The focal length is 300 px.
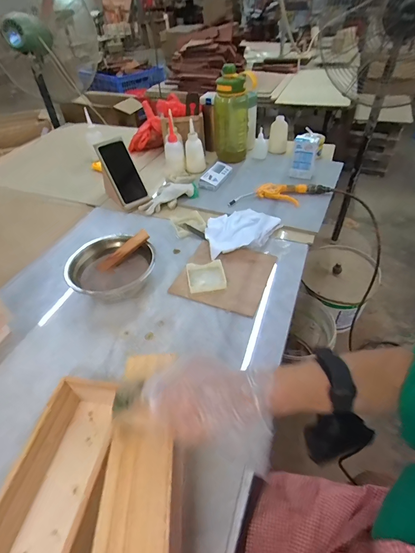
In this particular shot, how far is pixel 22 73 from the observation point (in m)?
1.77

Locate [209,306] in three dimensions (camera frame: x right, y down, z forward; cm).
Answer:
(0.5, 5.8, 57.8)

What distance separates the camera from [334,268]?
123.9 centimetres

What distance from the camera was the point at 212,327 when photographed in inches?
21.67

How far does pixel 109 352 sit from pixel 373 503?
0.43 m

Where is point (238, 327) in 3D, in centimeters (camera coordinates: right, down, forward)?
(5.6, 9.1, 54.3)

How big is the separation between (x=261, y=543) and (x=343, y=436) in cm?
20.8

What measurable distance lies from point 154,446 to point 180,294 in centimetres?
33.2

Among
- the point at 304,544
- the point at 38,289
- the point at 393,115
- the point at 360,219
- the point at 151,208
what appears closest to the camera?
the point at 304,544

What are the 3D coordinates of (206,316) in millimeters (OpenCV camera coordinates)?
(-1, 74, 565)

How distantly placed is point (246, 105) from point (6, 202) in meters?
0.81

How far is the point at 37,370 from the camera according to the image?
51.0 centimetres

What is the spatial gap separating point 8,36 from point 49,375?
1.69 metres

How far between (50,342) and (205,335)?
275 millimetres

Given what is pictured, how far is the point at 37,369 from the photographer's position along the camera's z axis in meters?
0.51

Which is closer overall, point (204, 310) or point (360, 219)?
point (204, 310)

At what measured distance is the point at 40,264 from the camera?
736mm

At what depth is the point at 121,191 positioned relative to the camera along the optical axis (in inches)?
33.46

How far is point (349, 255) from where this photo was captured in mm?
1345

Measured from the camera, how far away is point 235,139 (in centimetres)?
103.5

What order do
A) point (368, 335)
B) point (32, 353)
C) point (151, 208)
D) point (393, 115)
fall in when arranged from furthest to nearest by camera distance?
point (393, 115) > point (368, 335) > point (151, 208) > point (32, 353)

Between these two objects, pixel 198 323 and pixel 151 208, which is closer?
pixel 198 323

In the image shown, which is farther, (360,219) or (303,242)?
(360,219)
